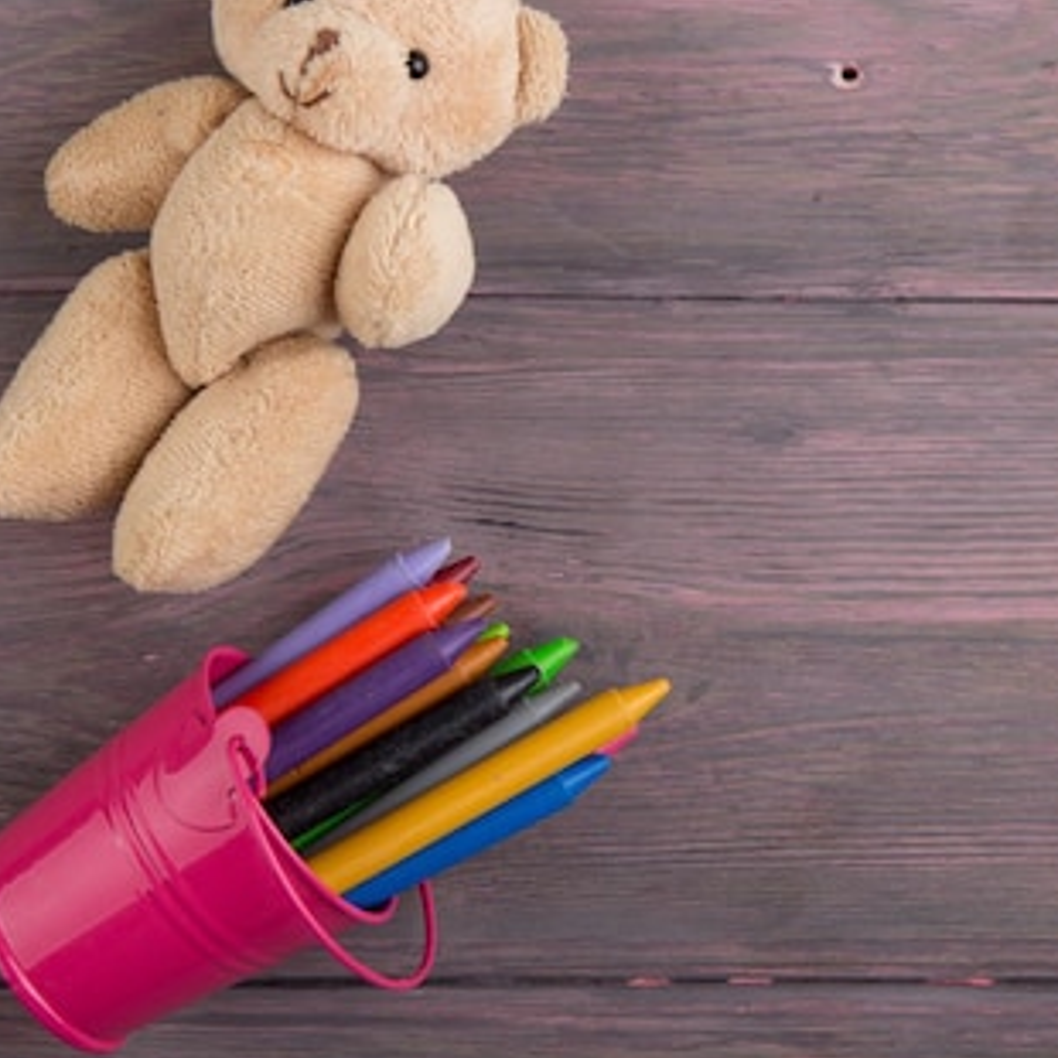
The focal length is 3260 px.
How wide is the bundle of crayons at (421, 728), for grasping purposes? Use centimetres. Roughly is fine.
about 6 cm
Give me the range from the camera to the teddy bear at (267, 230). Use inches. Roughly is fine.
about 24 in
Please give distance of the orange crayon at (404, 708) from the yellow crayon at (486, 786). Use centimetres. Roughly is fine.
about 2 cm
